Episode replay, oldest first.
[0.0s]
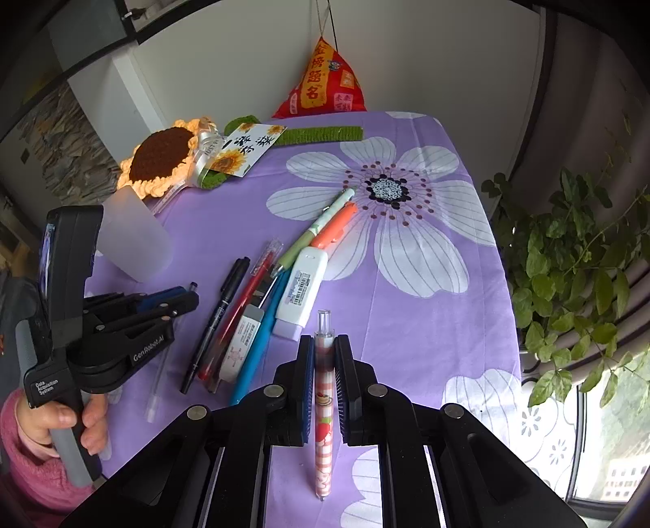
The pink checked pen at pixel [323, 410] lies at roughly 0.115 meters from the camera.
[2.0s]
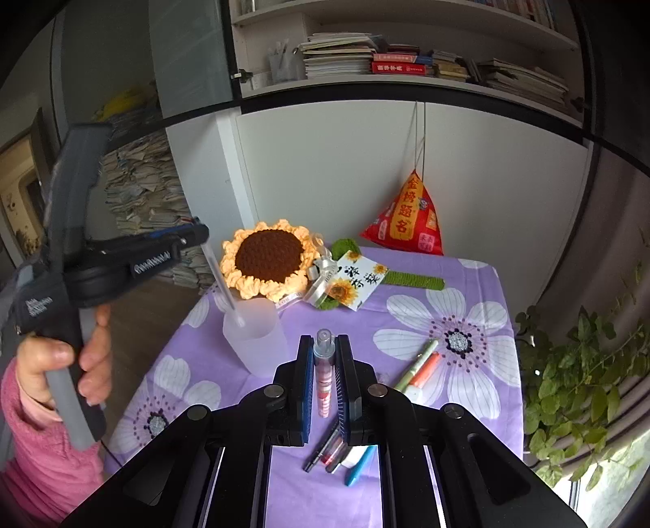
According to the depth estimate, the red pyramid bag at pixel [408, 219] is 0.538 meters from the camera.
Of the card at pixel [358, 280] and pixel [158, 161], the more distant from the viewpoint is pixel [158, 161].
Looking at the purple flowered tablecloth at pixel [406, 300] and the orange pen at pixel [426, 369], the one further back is the purple flowered tablecloth.
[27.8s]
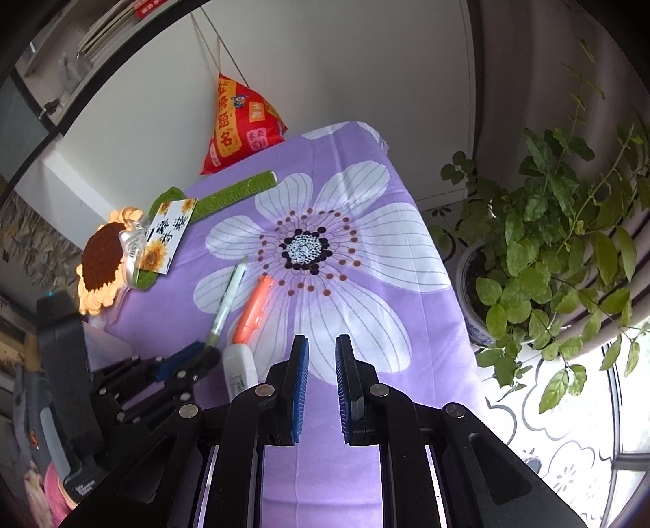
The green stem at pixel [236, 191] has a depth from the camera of 0.288 meters.
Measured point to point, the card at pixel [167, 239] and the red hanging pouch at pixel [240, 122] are 0.236 meters apart.
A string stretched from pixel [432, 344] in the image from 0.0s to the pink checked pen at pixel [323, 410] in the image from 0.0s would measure 0.102 meters.
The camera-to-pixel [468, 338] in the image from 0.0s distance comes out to 0.169 meters.
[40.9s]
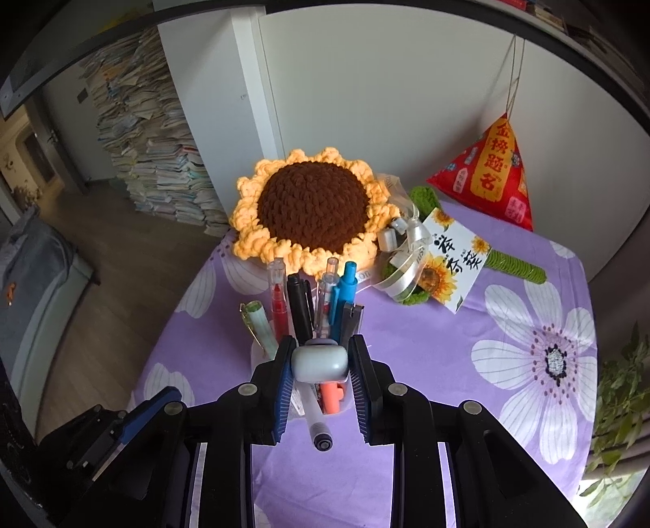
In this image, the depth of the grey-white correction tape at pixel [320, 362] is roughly 0.104 meters.
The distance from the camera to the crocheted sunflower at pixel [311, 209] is 0.253 meters.
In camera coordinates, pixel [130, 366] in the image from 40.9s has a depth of 0.753 meters.
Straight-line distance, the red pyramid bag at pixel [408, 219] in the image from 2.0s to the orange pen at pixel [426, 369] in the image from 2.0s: 0.352 meters.
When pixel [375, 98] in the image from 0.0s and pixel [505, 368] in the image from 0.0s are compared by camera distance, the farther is pixel [375, 98] in the image from 0.0s.
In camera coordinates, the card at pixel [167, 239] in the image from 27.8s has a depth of 0.280 meters.
